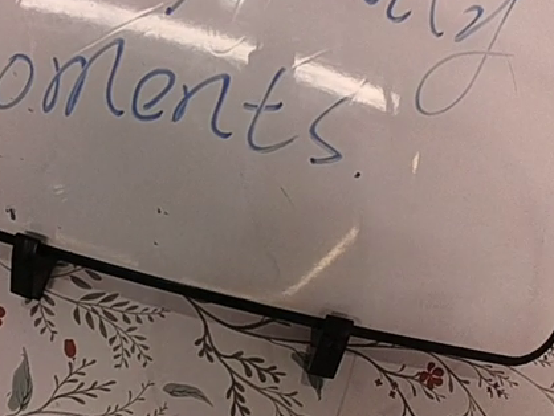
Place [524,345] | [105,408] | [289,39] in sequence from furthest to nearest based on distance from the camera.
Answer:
1. [524,345]
2. [105,408]
3. [289,39]

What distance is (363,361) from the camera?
0.761 feet

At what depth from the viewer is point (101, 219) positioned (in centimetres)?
19.1

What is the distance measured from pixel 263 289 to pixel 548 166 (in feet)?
0.481

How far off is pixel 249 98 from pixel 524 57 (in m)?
0.123

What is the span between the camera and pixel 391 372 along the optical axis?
23.2 cm

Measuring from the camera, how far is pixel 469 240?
19.7 cm

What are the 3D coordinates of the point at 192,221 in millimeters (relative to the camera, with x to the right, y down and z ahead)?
(-36, 6, 192)

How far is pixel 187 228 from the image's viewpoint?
19.3cm

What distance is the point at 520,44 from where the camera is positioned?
0.171m

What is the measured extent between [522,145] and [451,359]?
13.1 cm

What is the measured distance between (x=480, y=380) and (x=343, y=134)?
174mm

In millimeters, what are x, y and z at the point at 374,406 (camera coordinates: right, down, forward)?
(54, 105, 222)

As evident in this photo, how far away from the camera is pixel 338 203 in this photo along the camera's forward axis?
0.626ft

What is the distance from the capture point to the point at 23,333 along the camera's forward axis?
0.646 feet

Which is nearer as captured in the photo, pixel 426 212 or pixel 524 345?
pixel 426 212

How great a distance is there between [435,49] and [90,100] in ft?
0.477

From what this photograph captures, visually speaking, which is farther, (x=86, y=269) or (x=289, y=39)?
(x=86, y=269)

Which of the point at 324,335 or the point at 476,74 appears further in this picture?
the point at 324,335

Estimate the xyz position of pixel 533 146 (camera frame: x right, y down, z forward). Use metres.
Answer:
(0.118, -0.029, 0.185)

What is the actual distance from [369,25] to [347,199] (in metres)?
0.073

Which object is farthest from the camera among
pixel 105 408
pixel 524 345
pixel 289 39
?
pixel 524 345

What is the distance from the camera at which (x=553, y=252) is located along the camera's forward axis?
20.0 cm
